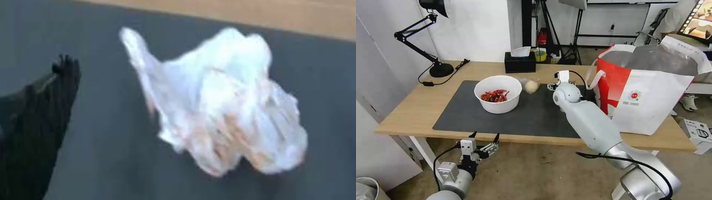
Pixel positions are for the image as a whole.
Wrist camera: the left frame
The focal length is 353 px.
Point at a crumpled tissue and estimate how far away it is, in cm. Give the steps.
Location: (218, 108)
Endpoints: (158, 117), (269, 73)
Size in the image = √((269 − 158)² + (117 − 73)²) = 119 px
True size ≈ 5.8 cm
Distance from the camera = focal length × true size / size in the image = 353 × 5.8 / 119 = 17.2 cm
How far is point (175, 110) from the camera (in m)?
0.163
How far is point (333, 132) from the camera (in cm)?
19.5
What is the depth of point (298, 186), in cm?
17.5
